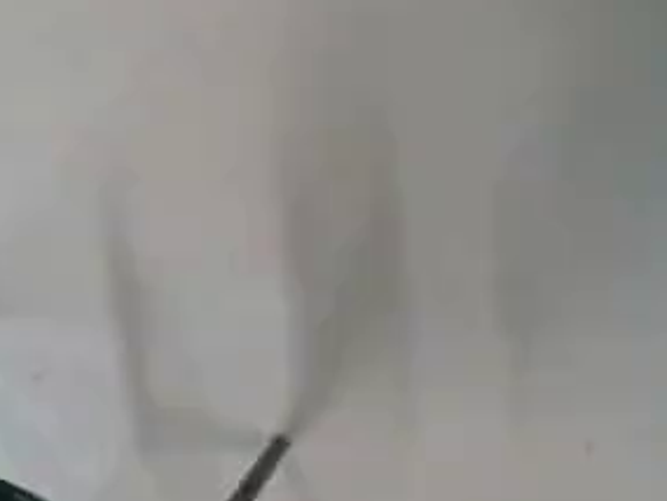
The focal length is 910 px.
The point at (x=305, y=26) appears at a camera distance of 0.257 metres.
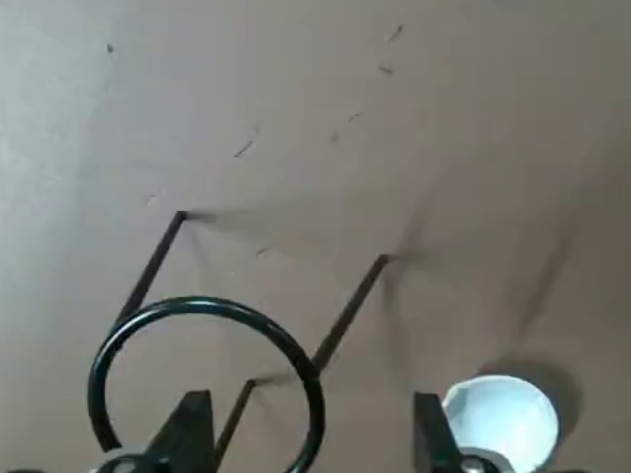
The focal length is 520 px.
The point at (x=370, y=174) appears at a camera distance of 0.273 metres.
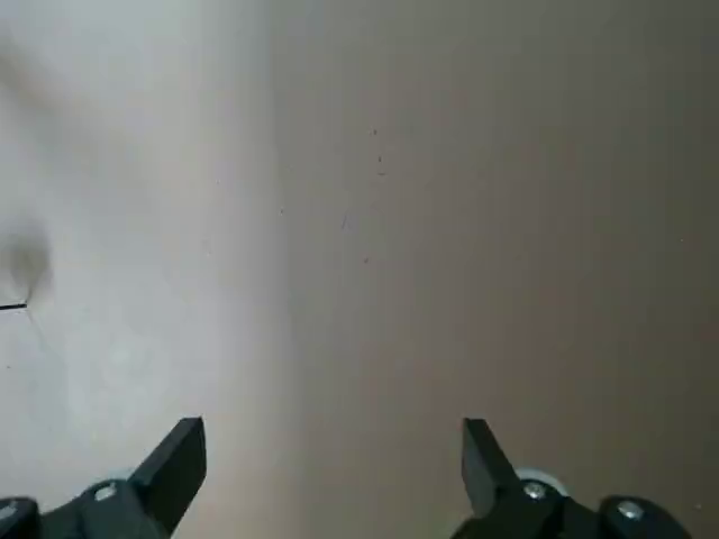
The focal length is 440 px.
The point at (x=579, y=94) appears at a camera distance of 0.557 metres.
